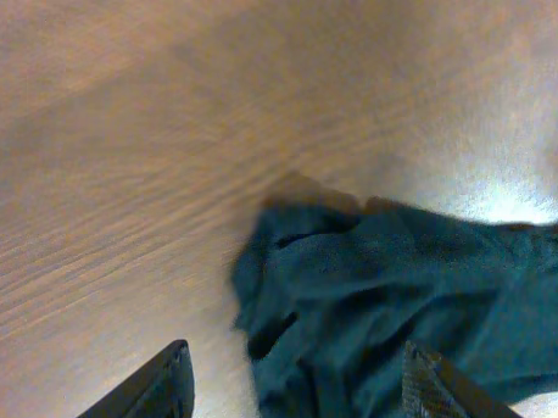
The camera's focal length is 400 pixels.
Given the gripper's current pointing direction, how far ahead of the fingertips is the cloth located at x=547, y=308? No need to be exact.

Looks like 14 cm.

Relative to the gripper, how far over to the left or right is the cloth located at x=547, y=308? No need to be exact.

Just about 17 cm right.

